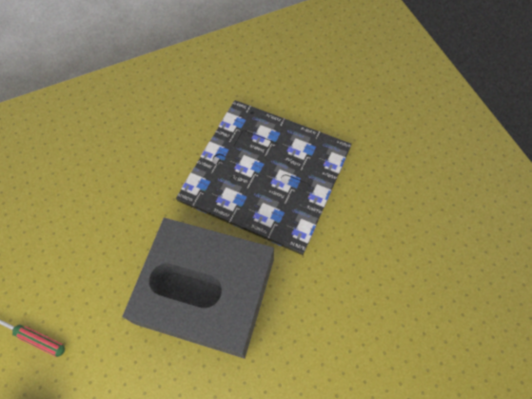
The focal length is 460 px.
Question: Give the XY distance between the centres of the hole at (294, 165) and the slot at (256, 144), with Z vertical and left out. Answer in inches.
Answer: 2.4

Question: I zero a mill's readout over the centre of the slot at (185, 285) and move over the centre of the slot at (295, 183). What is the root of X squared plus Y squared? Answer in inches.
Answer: 7.7

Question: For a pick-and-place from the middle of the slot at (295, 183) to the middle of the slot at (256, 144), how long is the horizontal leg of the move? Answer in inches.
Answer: 3.2

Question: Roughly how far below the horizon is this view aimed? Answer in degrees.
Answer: 66

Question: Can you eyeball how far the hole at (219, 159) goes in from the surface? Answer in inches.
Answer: 0.2

